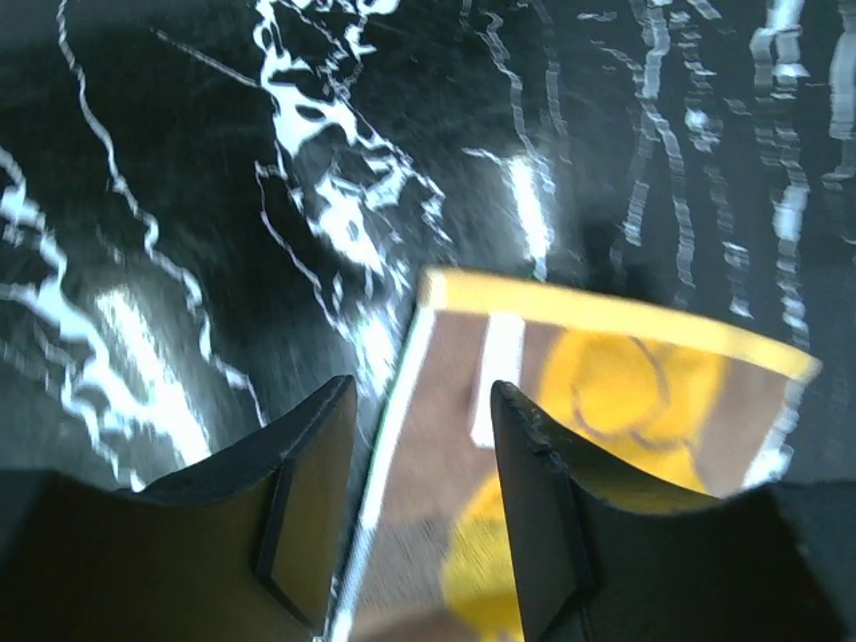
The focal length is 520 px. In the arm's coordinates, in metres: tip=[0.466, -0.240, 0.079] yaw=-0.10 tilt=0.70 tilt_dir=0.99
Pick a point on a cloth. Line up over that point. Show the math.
Cloth: pixel (688, 395)
Going straight down, the gripper lands at: (366, 336)
Gap right in the picture ≈ 0.168 m
Gap up in the picture ≈ -0.045 m
Picture right, in the arm's axes = (cos(yaw), sin(yaw)) = (cos(-0.10), sin(-0.10)) = (0.995, -0.100)
Picture up, in the arm's axes = (-sin(yaw), cos(yaw)) = (0.100, 0.995)
Move = gap right × picture right + gap up × picture up = 0.168 × (0.995, -0.100) + (-0.045) × (0.100, 0.995) = (0.163, -0.062) m
Target = tip + move = (0.466, -0.240) + (0.163, -0.062) = (0.629, -0.302) m
Distance to move = √(0.163² + (-0.062)²) = 0.174 m
Lined up before moving (within 0.02 m)? 0.174 ≥ 0.02, so no
